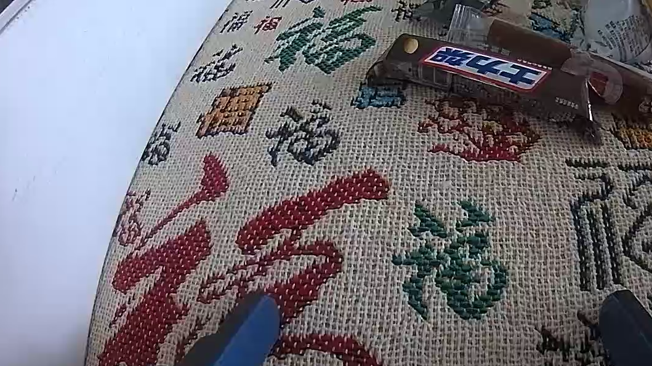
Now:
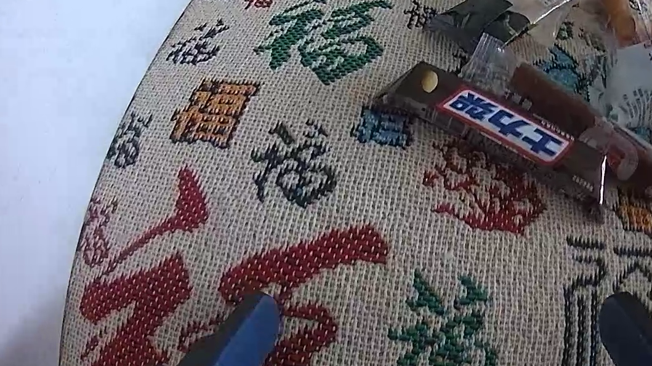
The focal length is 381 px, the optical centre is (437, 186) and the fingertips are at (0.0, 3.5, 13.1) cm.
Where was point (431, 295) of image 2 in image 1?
[432, 221]
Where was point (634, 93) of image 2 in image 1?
[607, 27]
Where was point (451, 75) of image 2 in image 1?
[429, 39]
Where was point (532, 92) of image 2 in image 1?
[507, 41]
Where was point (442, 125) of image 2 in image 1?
[430, 83]
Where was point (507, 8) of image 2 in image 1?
out of view
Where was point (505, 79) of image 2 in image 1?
[483, 38]
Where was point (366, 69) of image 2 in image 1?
[361, 57]
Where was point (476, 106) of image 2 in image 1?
[454, 56]
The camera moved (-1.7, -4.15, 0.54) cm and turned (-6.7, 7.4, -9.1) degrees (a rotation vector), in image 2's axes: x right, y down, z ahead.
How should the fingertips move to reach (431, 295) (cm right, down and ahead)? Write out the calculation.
In image 1: (432, 221)
Lens distortion: small
Without the rotation = (432, 221) rotated by (6.7, -7.4, 9.1) degrees = (381, 171)
Parallax in y = 171 - 295 = -124 px
Pixels from centre = 171 - 186 = -15 px
Depth = (focal length * move down - pixels from centre * move ahead) / parallax = (381 * (-4.15) - (-15) * 0.54) / (-124) = (-1581.15 - (-8.1)) / (-124) = -1573.05 / (-124) = 12.7 cm
Right of the camera: about -0.2 cm
Down from the camera: about 3.8 cm
From the fingertips = (right, down, depth) - fingertips = (-0.2, 3.8, 12.7) - (0.0, 3.5, 13.1) = (-0.2, 0.3, -0.4) cm
Between the fingers? yes
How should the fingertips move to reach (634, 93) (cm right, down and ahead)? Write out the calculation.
In image 1: (607, 27)
Lens distortion: too large to triangulate
Depth: about 15.9 cm
Right of the camera: about 9.3 cm
Down from the camera: about -4.4 cm
From the fingertips = (right, down, depth) - fingertips = (9.3, -4.4, 15.9) - (0.0, 3.5, 13.1) = (9.3, -7.9, 2.8) cm
Between the fingers? no
